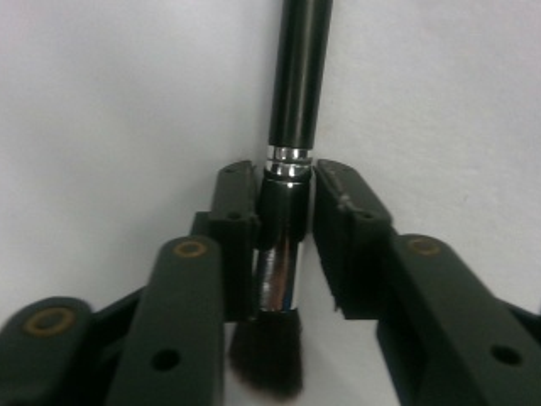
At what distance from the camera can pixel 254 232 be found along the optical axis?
76 mm

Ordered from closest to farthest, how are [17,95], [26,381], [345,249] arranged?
[26,381] → [345,249] → [17,95]

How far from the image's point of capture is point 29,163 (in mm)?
100

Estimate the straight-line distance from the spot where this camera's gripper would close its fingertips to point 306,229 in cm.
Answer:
2.1

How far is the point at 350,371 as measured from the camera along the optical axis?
0.389ft

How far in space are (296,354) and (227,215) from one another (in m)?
0.042

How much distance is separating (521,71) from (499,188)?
0.031 meters

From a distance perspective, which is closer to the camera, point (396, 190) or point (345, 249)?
point (345, 249)

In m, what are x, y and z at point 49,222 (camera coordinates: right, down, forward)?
(-0.064, 0.006, 0.104)

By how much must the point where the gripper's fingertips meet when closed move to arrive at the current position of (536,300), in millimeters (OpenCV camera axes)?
(75, 23, 1)

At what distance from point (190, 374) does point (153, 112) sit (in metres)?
0.072

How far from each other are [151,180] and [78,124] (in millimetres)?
24

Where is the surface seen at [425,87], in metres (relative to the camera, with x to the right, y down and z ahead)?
(0.040, -0.030, 0.097)

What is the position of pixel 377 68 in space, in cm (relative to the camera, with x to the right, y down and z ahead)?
(2.8, -3.5, 9.5)

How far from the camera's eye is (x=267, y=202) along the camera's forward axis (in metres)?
0.087

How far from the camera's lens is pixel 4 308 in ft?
0.365

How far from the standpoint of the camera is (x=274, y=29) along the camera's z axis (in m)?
0.093

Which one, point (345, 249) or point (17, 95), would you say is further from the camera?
point (17, 95)

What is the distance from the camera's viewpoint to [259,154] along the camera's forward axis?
0.328ft

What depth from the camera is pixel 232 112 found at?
0.319ft

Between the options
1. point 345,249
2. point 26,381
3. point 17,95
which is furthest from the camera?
point 17,95

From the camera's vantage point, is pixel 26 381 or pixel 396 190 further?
pixel 396 190

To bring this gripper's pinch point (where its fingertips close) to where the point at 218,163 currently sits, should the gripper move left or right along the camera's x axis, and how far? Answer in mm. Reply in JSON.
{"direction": "left", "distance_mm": 19}

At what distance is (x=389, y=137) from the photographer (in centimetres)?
10.0

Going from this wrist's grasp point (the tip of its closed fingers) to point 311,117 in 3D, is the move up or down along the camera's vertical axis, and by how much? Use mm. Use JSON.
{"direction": "up", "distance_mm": 26}

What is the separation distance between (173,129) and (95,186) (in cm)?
2.8
